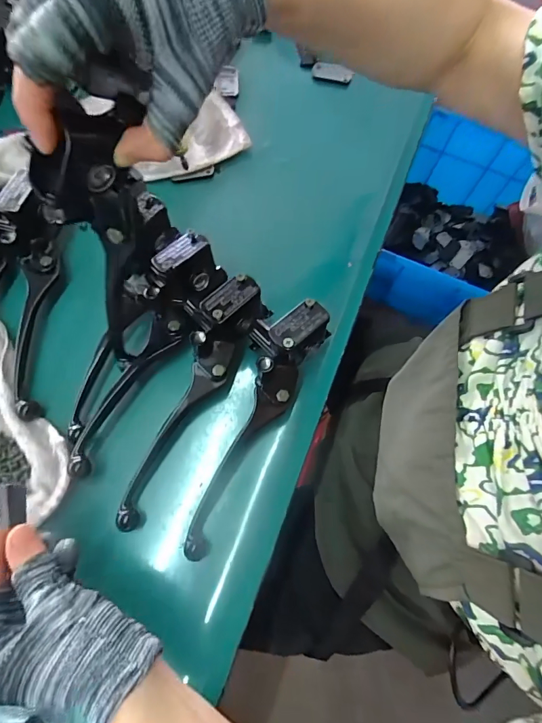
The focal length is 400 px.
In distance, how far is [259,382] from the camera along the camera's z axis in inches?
14.16

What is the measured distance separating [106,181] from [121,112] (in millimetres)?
37

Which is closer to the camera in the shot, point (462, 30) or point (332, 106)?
point (462, 30)

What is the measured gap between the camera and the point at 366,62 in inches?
11.28

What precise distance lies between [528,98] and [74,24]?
0.26 metres

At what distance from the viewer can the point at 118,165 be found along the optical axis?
225 millimetres

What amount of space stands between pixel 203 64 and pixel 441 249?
80.4 centimetres

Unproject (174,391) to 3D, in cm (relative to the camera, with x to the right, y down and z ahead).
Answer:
(-9.3, 2.9, 39.0)

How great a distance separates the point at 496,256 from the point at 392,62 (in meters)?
0.72

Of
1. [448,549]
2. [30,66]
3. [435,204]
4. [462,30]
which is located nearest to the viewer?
[30,66]

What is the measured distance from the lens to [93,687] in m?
0.22

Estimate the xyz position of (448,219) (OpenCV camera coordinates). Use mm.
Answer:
(408, -326, 926)

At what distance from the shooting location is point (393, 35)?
0.885ft

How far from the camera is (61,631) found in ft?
0.76

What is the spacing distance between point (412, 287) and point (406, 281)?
17 millimetres

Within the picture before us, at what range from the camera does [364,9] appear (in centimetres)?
25.0

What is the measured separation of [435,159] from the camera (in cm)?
87.2

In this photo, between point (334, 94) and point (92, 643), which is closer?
point (92, 643)

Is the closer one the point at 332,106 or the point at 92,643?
the point at 92,643

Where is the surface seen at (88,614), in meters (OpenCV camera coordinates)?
(-0.109, 0.150, 0.240)

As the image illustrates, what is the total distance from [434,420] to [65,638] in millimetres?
260

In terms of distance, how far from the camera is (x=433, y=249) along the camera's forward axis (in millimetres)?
893

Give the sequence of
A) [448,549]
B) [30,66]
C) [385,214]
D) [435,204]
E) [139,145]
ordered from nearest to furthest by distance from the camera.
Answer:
[30,66] < [139,145] < [448,549] < [385,214] < [435,204]
